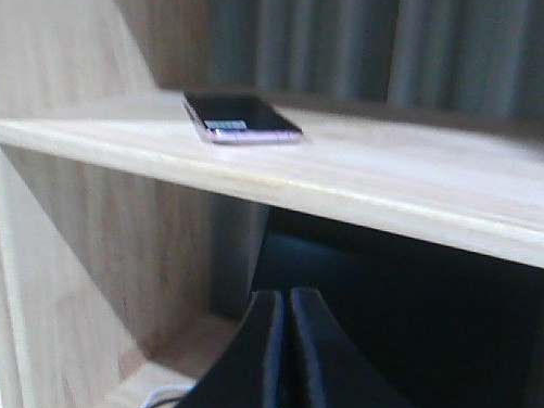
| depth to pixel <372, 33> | 62.5 centimetres |
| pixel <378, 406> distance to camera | 7.3 centimetres |
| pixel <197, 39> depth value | 65.1 centimetres |
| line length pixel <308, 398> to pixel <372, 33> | 60.2 centimetres |
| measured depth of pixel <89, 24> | 49.8 centimetres |
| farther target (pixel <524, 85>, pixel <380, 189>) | pixel <524, 85> |
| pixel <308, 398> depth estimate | 8.0 centimetres |
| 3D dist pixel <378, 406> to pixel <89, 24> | 50.1 centimetres |
